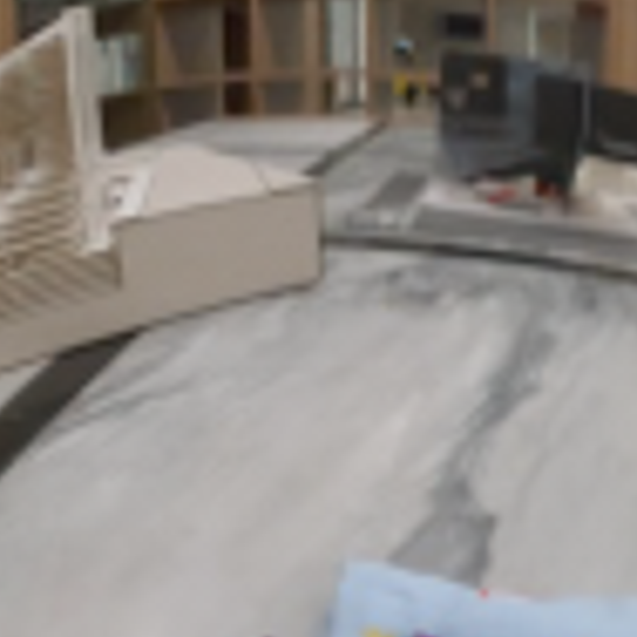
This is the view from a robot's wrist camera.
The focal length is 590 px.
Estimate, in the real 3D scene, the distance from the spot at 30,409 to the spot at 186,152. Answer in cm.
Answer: 41.0 cm
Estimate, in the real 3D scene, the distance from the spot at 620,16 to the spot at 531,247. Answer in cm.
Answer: 229.1 cm
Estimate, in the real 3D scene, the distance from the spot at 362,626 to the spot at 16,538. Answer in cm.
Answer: 17.1 cm
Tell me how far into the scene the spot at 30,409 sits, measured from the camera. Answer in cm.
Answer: 34.2 cm
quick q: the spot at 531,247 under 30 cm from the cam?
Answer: no
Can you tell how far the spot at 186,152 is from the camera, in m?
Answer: 0.666 m
